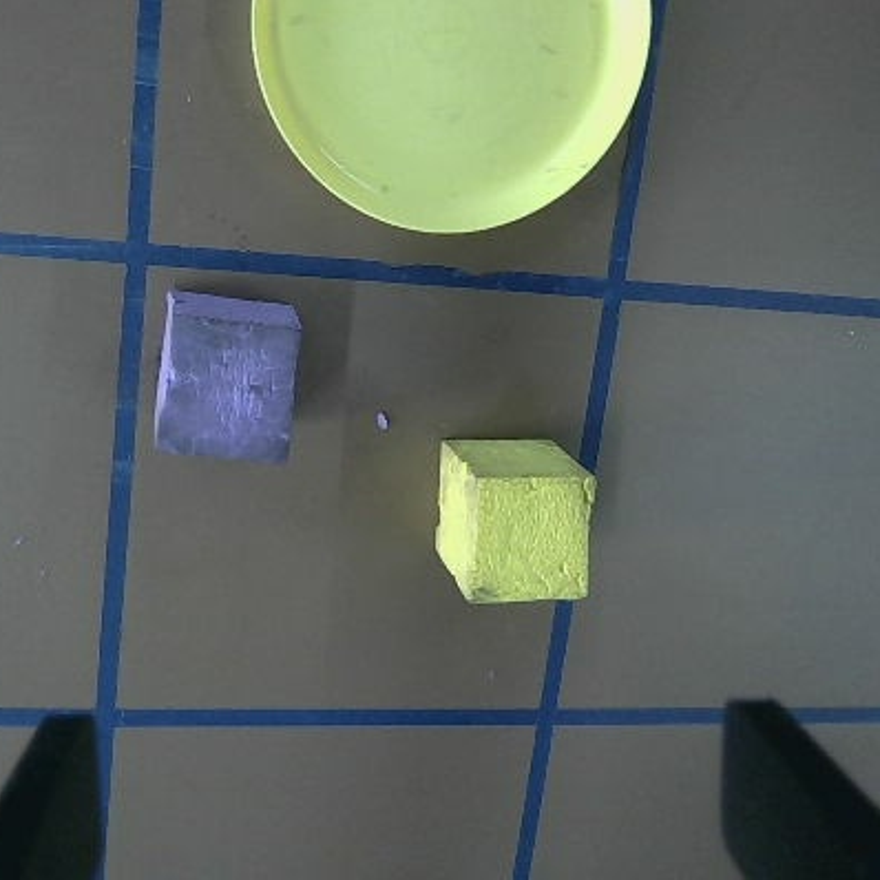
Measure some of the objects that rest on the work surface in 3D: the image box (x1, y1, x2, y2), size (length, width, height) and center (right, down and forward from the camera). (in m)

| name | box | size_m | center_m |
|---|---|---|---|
| yellow cube | [436, 440, 597, 604] | [0.065, 0.061, 0.063] | [0.031, 0.034, 0.512] |

